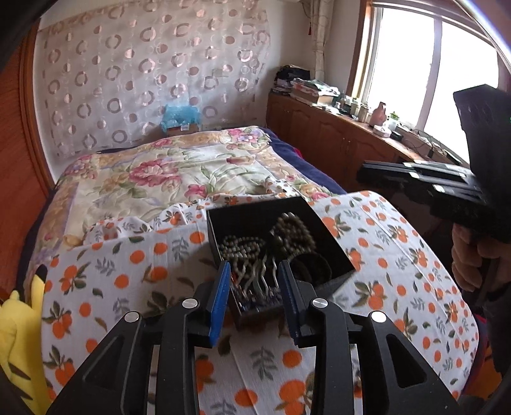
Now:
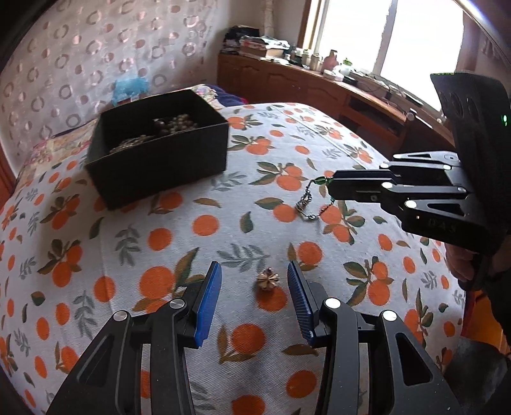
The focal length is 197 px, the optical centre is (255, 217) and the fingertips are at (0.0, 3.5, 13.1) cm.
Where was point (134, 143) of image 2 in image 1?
[248, 253]
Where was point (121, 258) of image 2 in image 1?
[260, 374]
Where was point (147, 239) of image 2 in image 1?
[281, 359]
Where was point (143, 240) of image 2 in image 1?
[278, 360]
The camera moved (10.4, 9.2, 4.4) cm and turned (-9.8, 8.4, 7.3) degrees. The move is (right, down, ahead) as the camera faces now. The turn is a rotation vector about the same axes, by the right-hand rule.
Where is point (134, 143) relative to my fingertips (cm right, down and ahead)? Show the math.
Match in image 1: (248, 253)
Lens distortion: too large to triangulate
Depth by eye ≈ 19.1 cm
Right of the camera ≈ -14.4 cm
Down from the camera ≈ -8.8 cm
Offset = (right, down, depth) - fingertips = (-14.4, -8.8, 19.1) - (0.0, 3.5, 13.1) = (-14.4, -12.3, 6.0) cm
Would the fingertips close on that exact spot? no
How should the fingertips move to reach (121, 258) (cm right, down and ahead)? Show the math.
Match in image 1: (260, 374)
Lens distortion: too large to triangulate
Depth by eye ≈ 12.5 cm
Right of the camera ≈ -10.4 cm
Down from the camera ≈ 3.2 cm
Offset = (right, down, depth) - fingertips = (-10.4, 3.2, 12.5) - (0.0, 3.5, 13.1) = (-10.4, -0.3, -0.6) cm
Would the fingertips close on that exact spot? no
